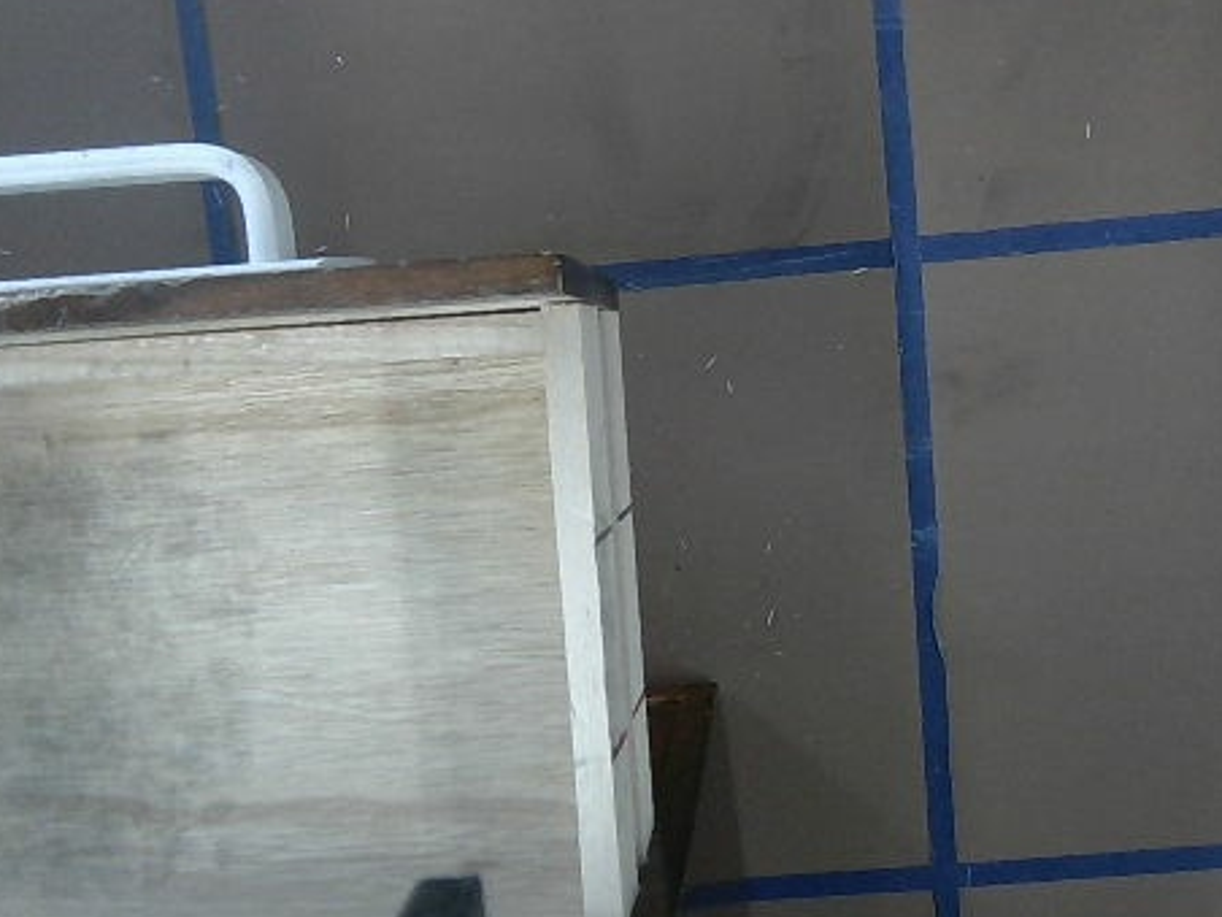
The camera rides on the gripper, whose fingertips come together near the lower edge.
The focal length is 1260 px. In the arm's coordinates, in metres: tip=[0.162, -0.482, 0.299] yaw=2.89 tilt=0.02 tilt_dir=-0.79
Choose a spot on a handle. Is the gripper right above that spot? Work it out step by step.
Handle: pixel (160, 163)
Where the gripper would land: (821, 526)
Gap right in the picture ≈ -0.158 m
Gap up in the picture ≈ 0.116 m
Picture right, in the arm's axes = (cos(yaw), sin(yaw)) = (cos(2.89), sin(2.89)) = (-0.969, 0.249)
Picture up, in the arm's axes = (-sin(yaw), cos(yaw)) = (-0.249, -0.969)
Move = gap right × picture right + gap up × picture up = -0.158 × (-0.969, 0.249) + 0.116 × (-0.249, -0.969) = (0.124, -0.152) m
Target = tip + move = (0.162, -0.482) + (0.124, -0.152) = (0.286, -0.634) m
Distance to move = √(0.124² + (-0.152)²) = 0.196 m
Lined up (within 0.02 m)? 0.196 ≥ 0.02, so no
